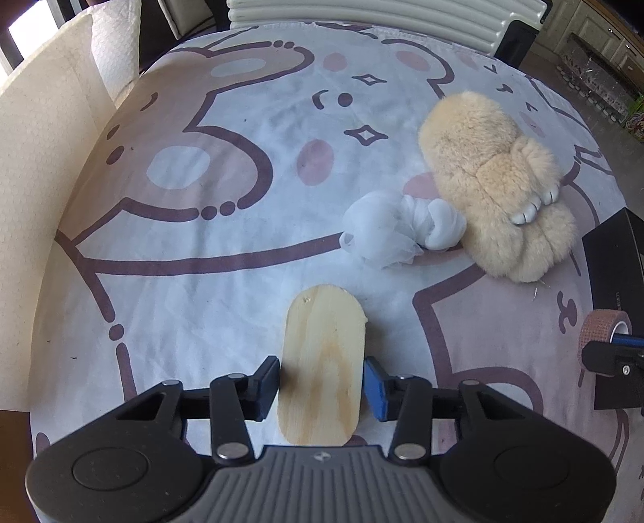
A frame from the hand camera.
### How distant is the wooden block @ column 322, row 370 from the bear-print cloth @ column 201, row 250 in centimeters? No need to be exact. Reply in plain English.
About 12 cm.

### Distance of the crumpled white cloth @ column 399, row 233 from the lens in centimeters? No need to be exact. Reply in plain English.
17 cm.

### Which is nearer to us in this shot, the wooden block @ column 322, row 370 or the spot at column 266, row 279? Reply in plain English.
The wooden block @ column 322, row 370 is in front.

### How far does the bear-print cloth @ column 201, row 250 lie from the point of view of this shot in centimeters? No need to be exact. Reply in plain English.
Maybe 20 cm.

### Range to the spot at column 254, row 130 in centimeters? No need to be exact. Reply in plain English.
Maybe 23 cm.

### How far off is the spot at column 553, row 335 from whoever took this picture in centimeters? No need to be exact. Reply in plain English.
About 19 cm.

